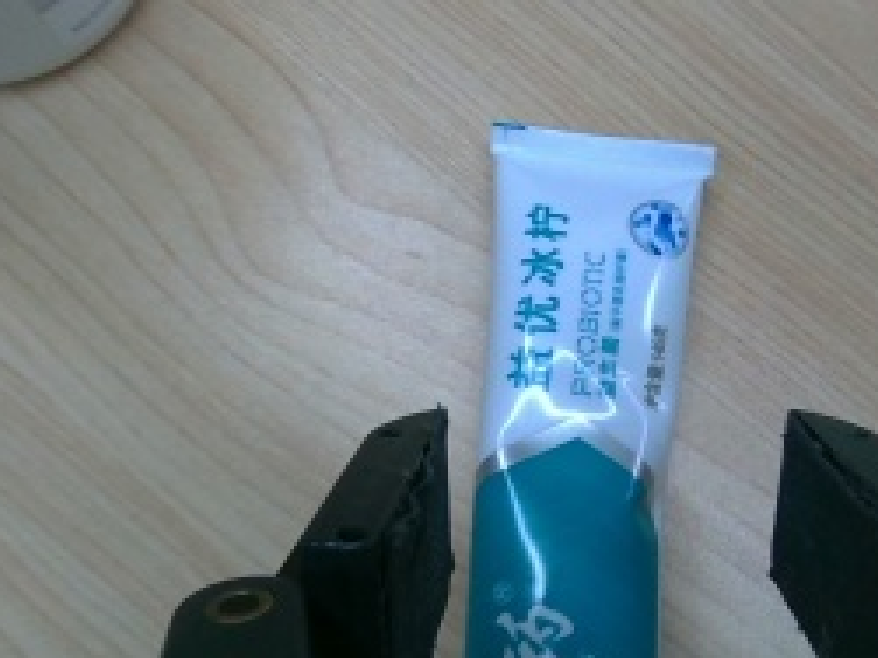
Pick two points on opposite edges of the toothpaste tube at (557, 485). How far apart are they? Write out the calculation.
Physical size ≈ 3.1 cm
Edge pixels: (481, 481), (656, 491)
Size in the image = √((656 - 481)² + (491 - 481)²) = 175 px
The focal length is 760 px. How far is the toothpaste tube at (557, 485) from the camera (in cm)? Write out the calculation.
Distance = focal length · physical size / size in the image = 760 · 3.1 / 175 = 13.5 cm
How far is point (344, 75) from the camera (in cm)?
16.8
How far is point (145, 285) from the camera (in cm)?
15.9
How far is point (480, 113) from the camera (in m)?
0.167
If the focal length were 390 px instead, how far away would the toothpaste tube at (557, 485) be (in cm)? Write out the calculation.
Distance = focal length · physical size / size in the image = 390 · 3.1 / 175 = 6.9 cm
